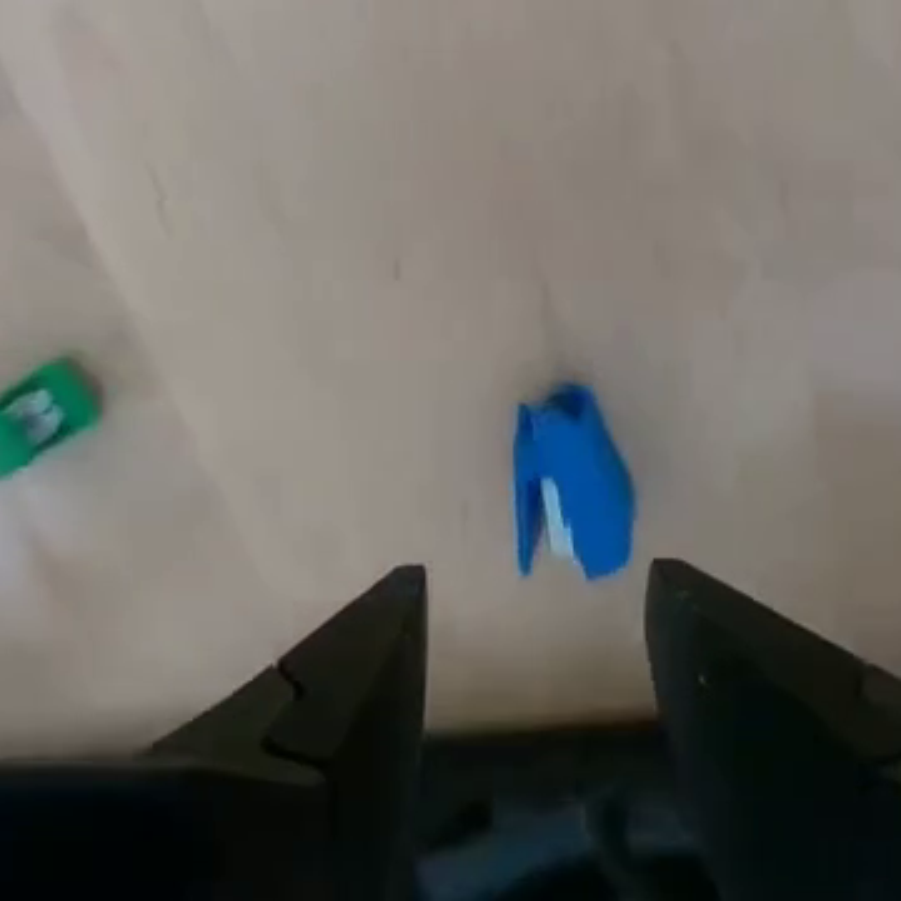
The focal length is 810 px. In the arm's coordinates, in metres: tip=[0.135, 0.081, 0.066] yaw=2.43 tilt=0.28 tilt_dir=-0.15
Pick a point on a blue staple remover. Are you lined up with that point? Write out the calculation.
Blue staple remover: pixel (566, 489)
Spot straight below the gripper: (586, 396)
Gap right in the picture ≈ -0.002 m
Gap up in the picture ≈ -0.018 m
Picture right, in the arm's axes = (cos(yaw), sin(yaw)) = (cos(2.43), sin(2.43)) = (-0.757, 0.653)
Picture up, in the arm's axes = (-sin(yaw), cos(yaw)) = (-0.653, -0.757)
Move = gap right × picture right + gap up × picture up = -0.002 × (-0.757, 0.653) + (-0.018) × (-0.653, -0.757) = (0.013, 0.012) m
New position = tip + move = (0.135, 0.081) + (0.013, 0.012) = (0.148, 0.093) m
Length of the move = √(0.013² + 0.012²) = 0.018 m
Lined up (within 0.02 m)? 0.018 < 0.02, so yes
